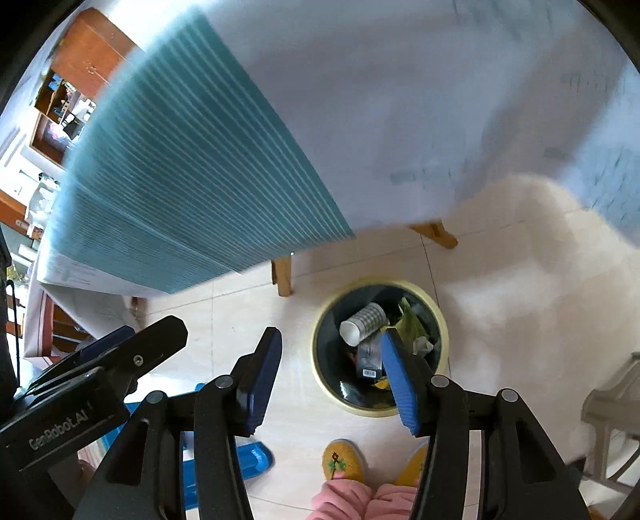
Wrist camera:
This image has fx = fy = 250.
the cup seen at [362, 324] est. width	5.3 cm
physical length of the cup seen at [362, 324]	10.2 cm
less depth (the bin seen at [440, 320] vs the cup seen at [362, 324])	the bin
